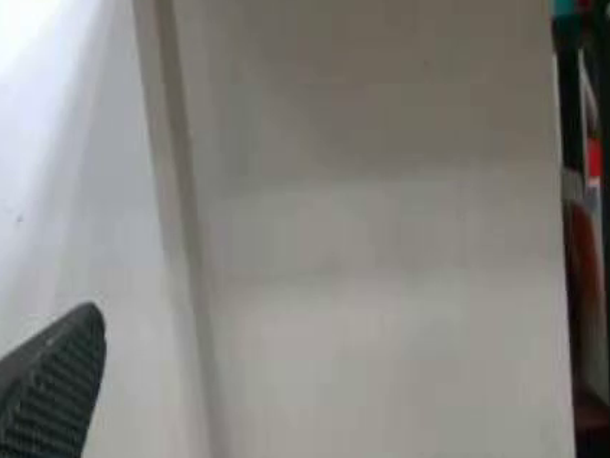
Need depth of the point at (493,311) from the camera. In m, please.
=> 0.830 m
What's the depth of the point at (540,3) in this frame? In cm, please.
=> 78.5 cm
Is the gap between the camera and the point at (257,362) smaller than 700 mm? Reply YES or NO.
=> NO
